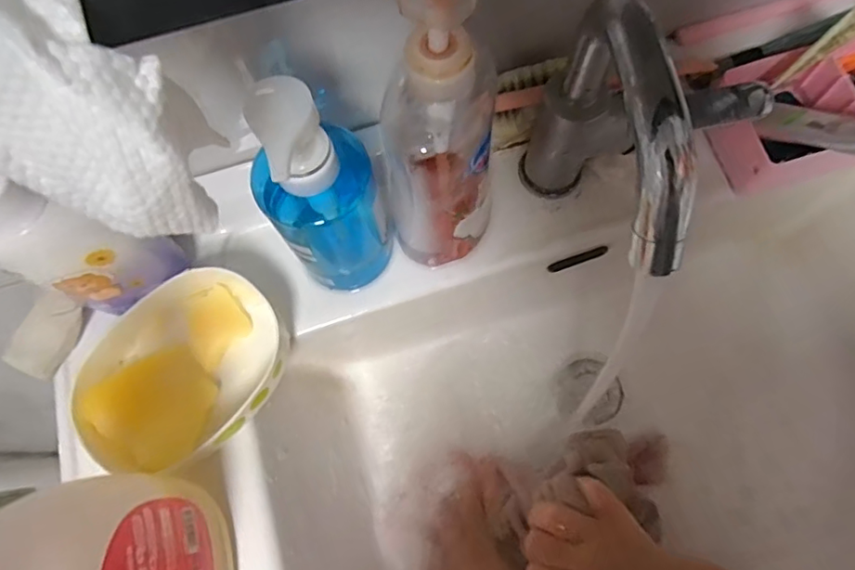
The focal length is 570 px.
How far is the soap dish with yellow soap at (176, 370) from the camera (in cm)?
38.2
